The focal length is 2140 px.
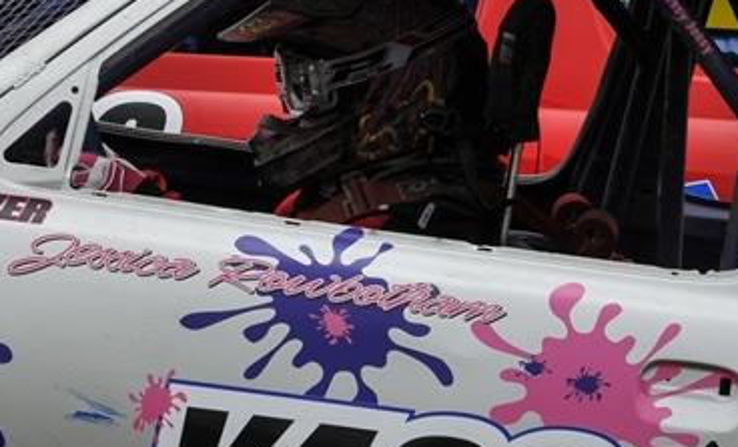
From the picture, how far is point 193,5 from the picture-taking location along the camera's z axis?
11.5 feet

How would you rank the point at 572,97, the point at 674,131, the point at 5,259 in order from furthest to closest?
the point at 572,97, the point at 674,131, the point at 5,259

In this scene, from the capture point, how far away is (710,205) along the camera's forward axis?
16.1ft

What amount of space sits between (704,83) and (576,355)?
2.68 meters

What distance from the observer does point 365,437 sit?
11.0 feet

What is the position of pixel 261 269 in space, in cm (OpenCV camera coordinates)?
(-17, 7, 337)

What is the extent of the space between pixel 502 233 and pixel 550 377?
0.74 m

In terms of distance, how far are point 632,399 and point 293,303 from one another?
56cm

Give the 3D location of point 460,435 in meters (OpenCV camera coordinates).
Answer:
(0.14, 0.33, 3.37)

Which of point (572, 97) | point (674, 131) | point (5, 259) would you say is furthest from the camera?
point (572, 97)

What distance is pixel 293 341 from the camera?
131 inches

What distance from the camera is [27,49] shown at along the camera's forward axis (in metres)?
3.47

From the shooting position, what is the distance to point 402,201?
3.98 meters

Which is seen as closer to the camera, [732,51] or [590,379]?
[590,379]

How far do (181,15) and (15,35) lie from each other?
292mm

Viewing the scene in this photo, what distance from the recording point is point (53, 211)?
3.38 meters

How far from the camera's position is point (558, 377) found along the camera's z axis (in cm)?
340

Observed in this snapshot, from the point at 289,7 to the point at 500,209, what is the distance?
56 cm

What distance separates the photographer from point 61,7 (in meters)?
3.59

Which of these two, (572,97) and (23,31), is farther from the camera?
(572,97)

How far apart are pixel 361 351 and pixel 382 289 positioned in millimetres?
107

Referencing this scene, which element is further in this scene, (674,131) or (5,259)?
(674,131)

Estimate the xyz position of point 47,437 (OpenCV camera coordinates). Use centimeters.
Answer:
(-50, 33, 330)
